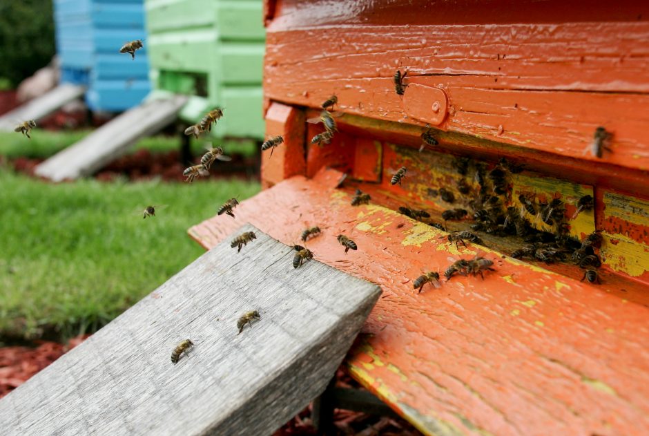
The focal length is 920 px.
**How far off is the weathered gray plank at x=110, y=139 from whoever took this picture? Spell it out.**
Eight feet.

